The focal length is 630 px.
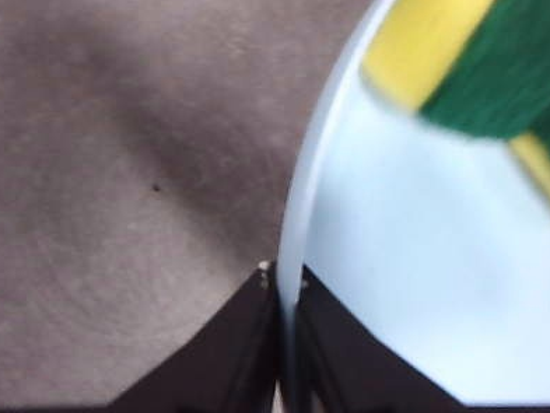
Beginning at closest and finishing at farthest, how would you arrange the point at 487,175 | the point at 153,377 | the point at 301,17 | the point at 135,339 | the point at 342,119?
the point at 153,377, the point at 342,119, the point at 487,175, the point at 135,339, the point at 301,17

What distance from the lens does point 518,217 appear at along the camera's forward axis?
180mm

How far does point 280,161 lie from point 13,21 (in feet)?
0.50

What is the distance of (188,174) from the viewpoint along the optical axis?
313 millimetres

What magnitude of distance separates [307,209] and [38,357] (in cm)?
21.9

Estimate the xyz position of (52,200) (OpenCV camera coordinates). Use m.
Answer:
(-0.105, -0.003, 0.303)

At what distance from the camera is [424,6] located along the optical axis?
15.0 cm

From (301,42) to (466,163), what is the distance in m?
0.18

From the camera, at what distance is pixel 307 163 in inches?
4.79

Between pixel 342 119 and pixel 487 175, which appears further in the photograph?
pixel 487 175

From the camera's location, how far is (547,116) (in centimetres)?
17.5

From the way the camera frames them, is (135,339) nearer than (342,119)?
No

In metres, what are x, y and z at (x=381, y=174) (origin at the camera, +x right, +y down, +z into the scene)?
(0.026, -0.008, 0.154)

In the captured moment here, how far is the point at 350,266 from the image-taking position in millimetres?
149

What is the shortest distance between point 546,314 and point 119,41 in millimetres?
236

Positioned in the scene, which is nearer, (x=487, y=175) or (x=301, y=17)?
(x=487, y=175)

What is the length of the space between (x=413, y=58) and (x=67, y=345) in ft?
0.70

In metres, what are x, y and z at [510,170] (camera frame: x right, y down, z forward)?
(0.066, -0.010, 0.179)

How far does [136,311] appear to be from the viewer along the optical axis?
0.985 feet

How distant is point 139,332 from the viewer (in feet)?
0.98

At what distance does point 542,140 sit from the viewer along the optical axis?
177 mm

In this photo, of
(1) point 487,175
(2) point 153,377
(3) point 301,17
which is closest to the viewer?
(2) point 153,377

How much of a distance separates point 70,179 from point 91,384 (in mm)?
94
